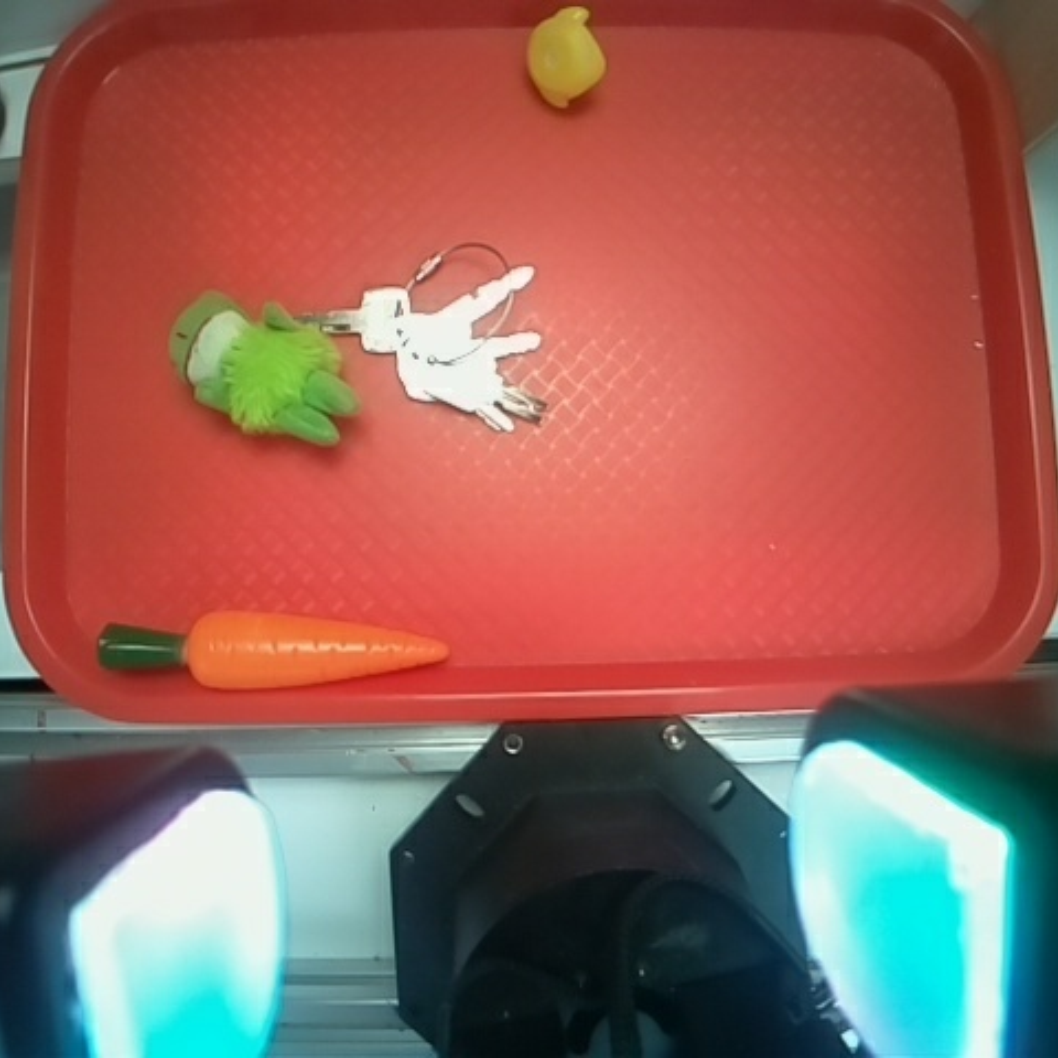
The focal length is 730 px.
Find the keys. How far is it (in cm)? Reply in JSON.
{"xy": [457, 355], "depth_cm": 28.7}
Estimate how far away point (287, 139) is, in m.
0.29
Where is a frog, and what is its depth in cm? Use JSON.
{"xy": [261, 369], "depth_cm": 25.4}
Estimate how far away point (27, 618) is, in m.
0.27
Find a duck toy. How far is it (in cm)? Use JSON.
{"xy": [563, 58], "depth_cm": 28.0}
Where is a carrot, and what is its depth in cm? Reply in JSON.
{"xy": [281, 646], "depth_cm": 26.3}
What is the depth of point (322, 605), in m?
0.28
